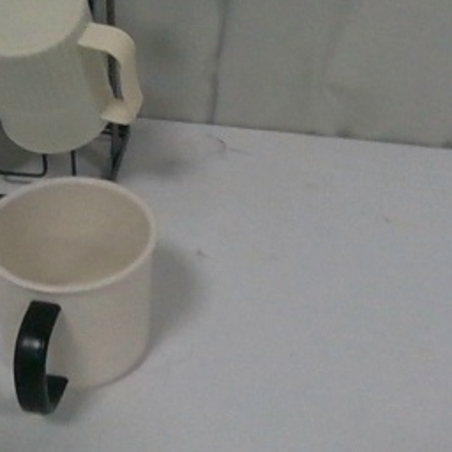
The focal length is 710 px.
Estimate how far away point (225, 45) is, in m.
0.550
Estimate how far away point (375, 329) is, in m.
0.436
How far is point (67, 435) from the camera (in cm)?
37.4
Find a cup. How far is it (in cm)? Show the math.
Position in the image: (66, 242)
Edge pixels: (53, 180), (104, 382)
Apparent span = sqrt((104 - 53)^2 + (382 - 180)^2) = 208 px
Physical span ≈ 11.8 cm
Depth = focal length * physical span / apparent span = 710 * 11.8 / 208 = 40.3 cm
